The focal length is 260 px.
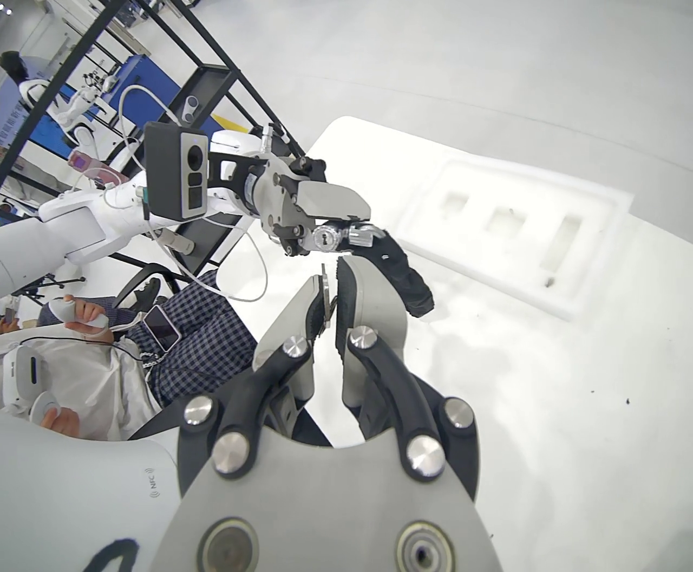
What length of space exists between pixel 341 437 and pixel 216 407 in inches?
18.15

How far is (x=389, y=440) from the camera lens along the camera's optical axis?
0.062 metres

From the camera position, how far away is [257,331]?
0.608 m

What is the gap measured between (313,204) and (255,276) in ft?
1.726

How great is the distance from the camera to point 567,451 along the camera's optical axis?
0.317 metres

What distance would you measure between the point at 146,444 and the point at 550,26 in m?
2.186

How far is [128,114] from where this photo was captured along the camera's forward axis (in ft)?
5.005

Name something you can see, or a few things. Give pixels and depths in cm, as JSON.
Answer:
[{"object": "white foam tray", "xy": [520, 265], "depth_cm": 39.0}, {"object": "keyhole", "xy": [325, 236], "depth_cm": 18.5}]

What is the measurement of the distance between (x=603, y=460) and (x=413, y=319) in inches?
12.57

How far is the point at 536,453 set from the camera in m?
0.332

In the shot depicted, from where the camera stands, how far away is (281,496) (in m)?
0.052

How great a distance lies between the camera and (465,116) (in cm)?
121.0

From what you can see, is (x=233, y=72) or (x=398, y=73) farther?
(x=398, y=73)

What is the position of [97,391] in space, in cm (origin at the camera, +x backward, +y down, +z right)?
(-64.0, 30.8, -63.6)

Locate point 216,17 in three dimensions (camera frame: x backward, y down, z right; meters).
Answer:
(-3.502, -3.787, -1.800)

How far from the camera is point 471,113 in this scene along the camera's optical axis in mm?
1201

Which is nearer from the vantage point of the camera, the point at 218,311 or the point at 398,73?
the point at 218,311

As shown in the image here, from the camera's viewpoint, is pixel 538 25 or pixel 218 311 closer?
pixel 218 311
